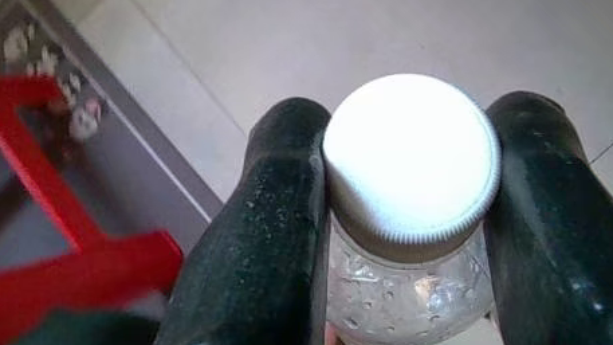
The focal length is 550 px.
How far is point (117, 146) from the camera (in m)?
0.75
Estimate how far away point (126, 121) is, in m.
0.75
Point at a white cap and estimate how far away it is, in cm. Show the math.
Position in the image: (411, 148)
Edge pixels: (401, 74), (426, 260)
Size in the image = √((426 − 401)² + (260 − 74)²) = 188 px
Actual size ≈ 2.9 cm
Depth = focal length × actual size / size in the image = 550 × 2.9 / 188 = 8.5 cm
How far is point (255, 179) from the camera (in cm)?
7.2
